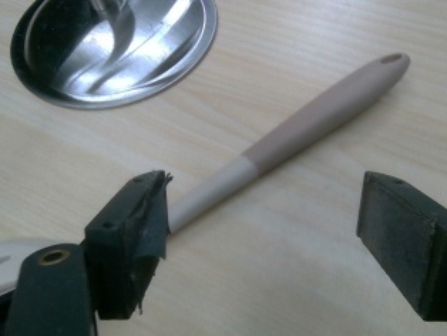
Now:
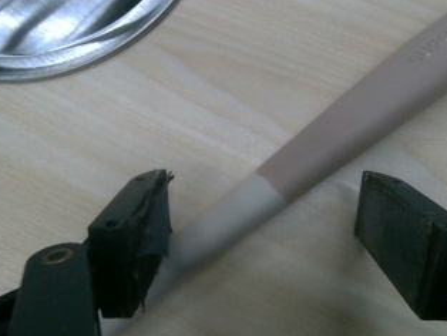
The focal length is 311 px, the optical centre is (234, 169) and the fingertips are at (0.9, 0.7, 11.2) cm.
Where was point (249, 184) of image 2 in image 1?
[236, 164]
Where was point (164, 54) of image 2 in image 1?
[187, 94]
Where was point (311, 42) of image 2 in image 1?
[279, 86]
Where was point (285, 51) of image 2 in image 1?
[262, 92]
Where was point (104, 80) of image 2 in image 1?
[150, 108]
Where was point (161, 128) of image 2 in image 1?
[184, 136]
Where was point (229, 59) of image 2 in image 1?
[228, 96]
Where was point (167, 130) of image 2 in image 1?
[188, 137]
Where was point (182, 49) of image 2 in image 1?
[199, 91]
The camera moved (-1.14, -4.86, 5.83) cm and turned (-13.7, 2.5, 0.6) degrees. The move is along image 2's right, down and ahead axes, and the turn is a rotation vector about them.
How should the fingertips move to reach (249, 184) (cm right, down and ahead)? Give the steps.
Match in image 1: (236, 164)
Lens distortion: small
Without the rotation = (236, 164) rotated by (13.7, -2.5, -0.6) degrees = (222, 88)
Disparity in y = 88 - 184 = -96 px
Pixels from centre = 88 - 169 = -81 px
Depth = (focal length × move down - pixels from centre × move ahead) / disparity = (311 × (-4.86) - (-81) × 5.83) / (-96) = (-1511.46 - (-472.23)) / (-96) = -1039.23 / (-96) = 10.8 cm
Right of the camera = (x - centre x) × depth / focal length = (249 - 234) × 10.8 / 311 = 0.5 cm
Down from the camera = (y - centre y) × depth / focal length = (184 - 169) × 10.8 / 311 = 0.5 cm
Offset = (right, down, depth) - fingertips = (0.5, 0.5, 10.8) - (0.9, 0.7, 11.2) = (-0.4, -0.2, -0.4) cm
If I closed now, would that point be between the fingertips? yes
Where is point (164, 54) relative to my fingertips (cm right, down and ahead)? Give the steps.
Match in image 1: (187, 94)
Lens distortion: small
Without the rotation = (187, 94) rotated by (13.7, -2.5, -0.6) degrees = (167, 8)
Disparity in y = 8 - 54 = -46 px
Pixels from centre = 8 - 169 = -161 px
Depth = (focal length × move down - pixels from centre × move ahead) / disparity = (311 × (-4.86) - (-161) × 5.83) / (-46) = (-1511.46 - (-938.63)) / (-46) = -572.83 / (-46) = 12.5 cm
Right of the camera = (x - centre x) × depth / focal length = (164 - 234) × 12.5 / 311 = -2.8 cm
Down from the camera = (y - centre y) × depth / focal length = (54 - 169) × 12.5 / 311 = -4.6 cm
Offset = (right, down, depth) - fingertips = (-2.8, -4.6, 12.5) - (0.9, 0.7, 11.2) = (-3.7, -5.3, 1.3) cm
If I closed now, would that point be between the fingertips? no
